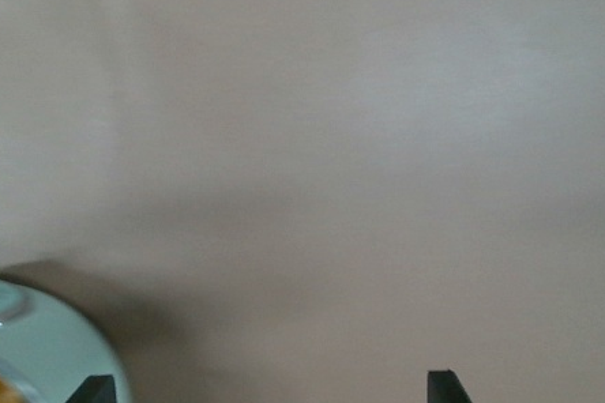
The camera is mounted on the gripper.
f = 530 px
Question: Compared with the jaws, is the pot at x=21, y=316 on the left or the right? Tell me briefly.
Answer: From what I can see, left.

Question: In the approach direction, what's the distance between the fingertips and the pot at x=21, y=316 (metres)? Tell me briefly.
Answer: Approx. 0.242 meters.

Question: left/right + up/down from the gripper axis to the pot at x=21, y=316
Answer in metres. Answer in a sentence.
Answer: Move 0.213 meters left and 0.069 meters down.

